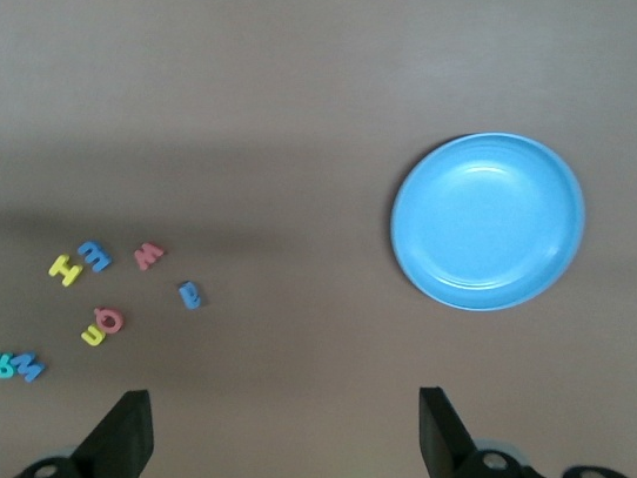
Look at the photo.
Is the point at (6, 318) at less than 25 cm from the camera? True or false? False.
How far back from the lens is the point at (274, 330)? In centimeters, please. Approximately 56.5 cm.
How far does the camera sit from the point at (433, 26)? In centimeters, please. Approximately 45.6 cm.
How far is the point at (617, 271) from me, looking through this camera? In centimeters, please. Approximately 51.3 cm.
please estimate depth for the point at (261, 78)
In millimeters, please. Approximately 482 mm.
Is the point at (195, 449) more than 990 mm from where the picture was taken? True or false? False.
